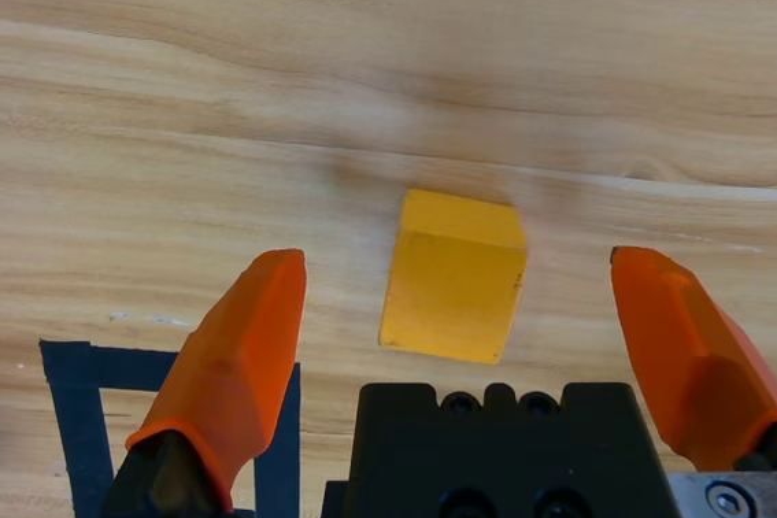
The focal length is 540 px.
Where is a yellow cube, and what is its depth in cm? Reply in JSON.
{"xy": [452, 276], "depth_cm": 15.6}
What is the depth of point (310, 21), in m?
0.167
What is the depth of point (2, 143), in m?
0.181
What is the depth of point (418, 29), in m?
0.168
